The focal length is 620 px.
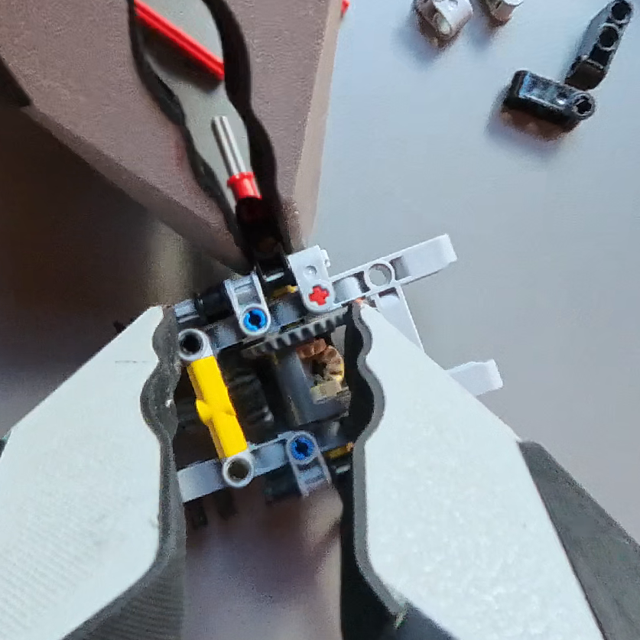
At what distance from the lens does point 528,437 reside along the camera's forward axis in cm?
18.1

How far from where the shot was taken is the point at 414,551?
75mm

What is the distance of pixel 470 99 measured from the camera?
18.4 cm

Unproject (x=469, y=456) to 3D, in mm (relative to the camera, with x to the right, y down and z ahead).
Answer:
(22, 21, 92)

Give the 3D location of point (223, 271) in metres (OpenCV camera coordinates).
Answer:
(-0.027, -0.012, 0.169)

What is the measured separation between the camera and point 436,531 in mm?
78

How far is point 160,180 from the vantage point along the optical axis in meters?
0.125

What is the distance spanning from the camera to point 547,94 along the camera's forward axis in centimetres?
18.0

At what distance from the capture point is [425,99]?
182 millimetres

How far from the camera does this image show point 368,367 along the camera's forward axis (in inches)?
4.41

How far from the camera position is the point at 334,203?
0.175m
